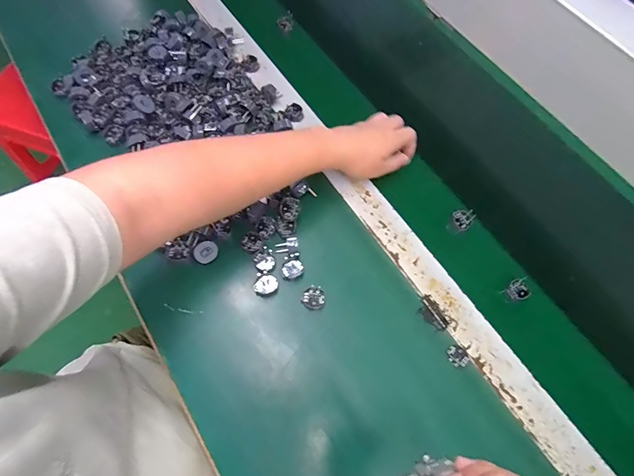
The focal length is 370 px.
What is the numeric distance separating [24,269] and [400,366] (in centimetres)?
36.9

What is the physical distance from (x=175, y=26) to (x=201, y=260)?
15.78 inches

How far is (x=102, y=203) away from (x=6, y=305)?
95 millimetres

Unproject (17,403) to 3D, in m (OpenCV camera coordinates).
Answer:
(-0.185, 0.102, 0.222)

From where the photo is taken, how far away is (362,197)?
20.07 inches

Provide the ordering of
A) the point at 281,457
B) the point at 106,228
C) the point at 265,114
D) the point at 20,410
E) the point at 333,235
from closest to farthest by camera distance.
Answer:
the point at 20,410
the point at 106,228
the point at 281,457
the point at 333,235
the point at 265,114

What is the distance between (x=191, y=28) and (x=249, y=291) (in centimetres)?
45.1

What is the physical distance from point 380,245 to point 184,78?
1.251ft

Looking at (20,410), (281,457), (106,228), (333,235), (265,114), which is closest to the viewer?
(20,410)

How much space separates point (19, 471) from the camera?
0.201 metres

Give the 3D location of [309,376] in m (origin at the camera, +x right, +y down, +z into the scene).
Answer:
(-0.009, 0.158, 0.419)

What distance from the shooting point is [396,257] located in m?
0.480

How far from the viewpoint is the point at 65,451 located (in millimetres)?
239

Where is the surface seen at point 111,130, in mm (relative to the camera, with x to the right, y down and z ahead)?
(-292, -153, 514)

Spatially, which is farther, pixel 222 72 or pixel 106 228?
pixel 222 72

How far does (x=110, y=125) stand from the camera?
1.708ft

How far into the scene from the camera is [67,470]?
0.780 feet

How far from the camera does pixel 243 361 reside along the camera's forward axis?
1.376 ft

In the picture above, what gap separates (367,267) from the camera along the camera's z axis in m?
0.472

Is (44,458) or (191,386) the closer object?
(44,458)

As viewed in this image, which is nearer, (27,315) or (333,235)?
(27,315)

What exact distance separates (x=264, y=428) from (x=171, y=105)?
451 mm

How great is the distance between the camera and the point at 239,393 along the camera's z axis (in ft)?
1.347
